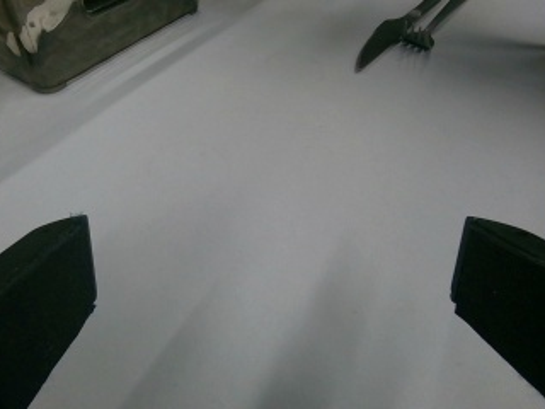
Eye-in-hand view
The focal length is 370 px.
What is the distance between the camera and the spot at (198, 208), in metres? 0.165 m, roughly.
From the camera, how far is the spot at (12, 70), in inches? The depth is 7.4 in.
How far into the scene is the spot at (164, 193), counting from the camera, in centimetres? Its depth is about 16.6 cm.
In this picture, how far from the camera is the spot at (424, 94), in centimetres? The depth is 26.1 cm.
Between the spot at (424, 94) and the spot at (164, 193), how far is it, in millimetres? My estimate is 193 mm.
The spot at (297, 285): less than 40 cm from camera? yes
